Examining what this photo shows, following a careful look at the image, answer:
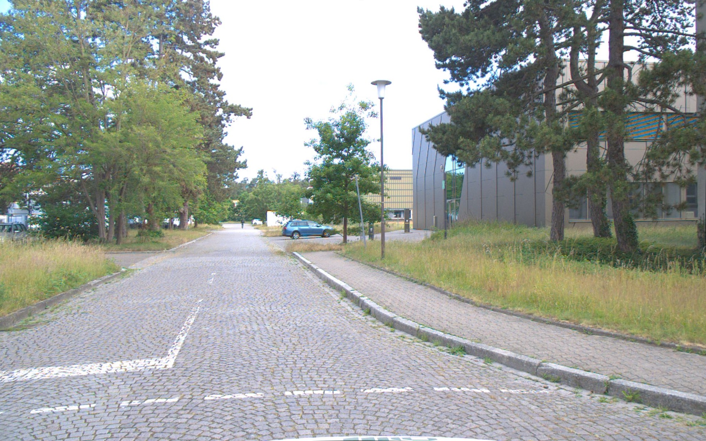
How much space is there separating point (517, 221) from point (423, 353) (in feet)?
94.5

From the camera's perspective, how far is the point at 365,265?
1893cm

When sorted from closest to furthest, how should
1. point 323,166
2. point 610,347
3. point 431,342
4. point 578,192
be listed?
1. point 610,347
2. point 431,342
3. point 578,192
4. point 323,166

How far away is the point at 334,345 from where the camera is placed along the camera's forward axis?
24.8 feet

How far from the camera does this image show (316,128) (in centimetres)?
2961

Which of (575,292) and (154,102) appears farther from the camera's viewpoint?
(154,102)

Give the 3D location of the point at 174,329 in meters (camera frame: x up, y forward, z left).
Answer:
(-1.57, 8.64, 2.68)

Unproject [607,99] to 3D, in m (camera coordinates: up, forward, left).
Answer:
(3.82, 20.19, -8.46)

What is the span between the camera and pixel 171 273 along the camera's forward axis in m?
18.8

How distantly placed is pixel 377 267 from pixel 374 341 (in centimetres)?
954

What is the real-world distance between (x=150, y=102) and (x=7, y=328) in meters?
21.6

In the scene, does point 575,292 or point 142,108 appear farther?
point 142,108

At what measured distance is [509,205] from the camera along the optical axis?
38.9 m

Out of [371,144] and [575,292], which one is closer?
[575,292]

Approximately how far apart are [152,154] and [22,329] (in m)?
20.5

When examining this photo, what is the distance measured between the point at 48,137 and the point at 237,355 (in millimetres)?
27802

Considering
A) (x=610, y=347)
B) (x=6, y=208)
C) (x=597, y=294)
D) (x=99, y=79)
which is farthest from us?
(x=6, y=208)

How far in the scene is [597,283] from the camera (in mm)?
9529

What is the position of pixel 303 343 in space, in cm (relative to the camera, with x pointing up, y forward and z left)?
(-155, 763, 71)

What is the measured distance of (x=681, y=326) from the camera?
738 cm

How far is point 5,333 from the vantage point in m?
9.40

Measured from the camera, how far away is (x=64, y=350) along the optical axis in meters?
7.48

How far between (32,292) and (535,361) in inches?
400
